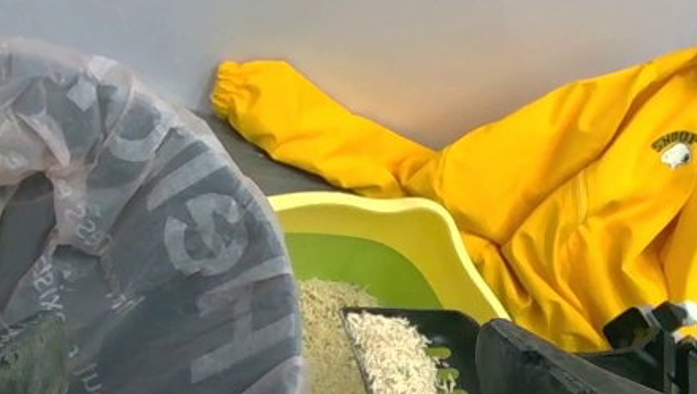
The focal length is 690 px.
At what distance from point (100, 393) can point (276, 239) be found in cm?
11.4

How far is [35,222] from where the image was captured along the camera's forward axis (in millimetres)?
300

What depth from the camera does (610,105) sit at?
0.742 meters

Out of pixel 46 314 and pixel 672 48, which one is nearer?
pixel 46 314

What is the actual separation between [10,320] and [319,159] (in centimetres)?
46.8

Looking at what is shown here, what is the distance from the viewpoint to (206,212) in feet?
0.942

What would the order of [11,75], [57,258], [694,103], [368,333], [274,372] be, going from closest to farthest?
[274,372]
[11,75]
[57,258]
[368,333]
[694,103]

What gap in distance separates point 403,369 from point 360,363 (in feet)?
0.090

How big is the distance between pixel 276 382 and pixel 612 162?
0.588 metres

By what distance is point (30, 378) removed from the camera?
0.120 m

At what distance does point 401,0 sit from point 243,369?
55.6 cm

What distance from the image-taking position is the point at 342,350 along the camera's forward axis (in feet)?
1.905

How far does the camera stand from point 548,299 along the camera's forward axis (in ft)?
2.430

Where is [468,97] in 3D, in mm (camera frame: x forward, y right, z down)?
(859, 142, -119)

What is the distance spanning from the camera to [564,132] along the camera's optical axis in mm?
755

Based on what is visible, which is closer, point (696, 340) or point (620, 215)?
point (696, 340)

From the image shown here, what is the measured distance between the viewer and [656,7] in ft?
2.738

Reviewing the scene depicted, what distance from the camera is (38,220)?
0.299 m

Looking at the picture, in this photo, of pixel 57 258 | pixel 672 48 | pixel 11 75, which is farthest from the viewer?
pixel 672 48

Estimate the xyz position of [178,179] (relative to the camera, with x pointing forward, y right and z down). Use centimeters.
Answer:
(29.1, -7.4, -0.7)

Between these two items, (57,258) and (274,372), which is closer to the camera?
(274,372)

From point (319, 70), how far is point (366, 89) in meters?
0.068

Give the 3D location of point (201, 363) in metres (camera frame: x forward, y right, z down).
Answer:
(0.267, -0.059, 0.067)
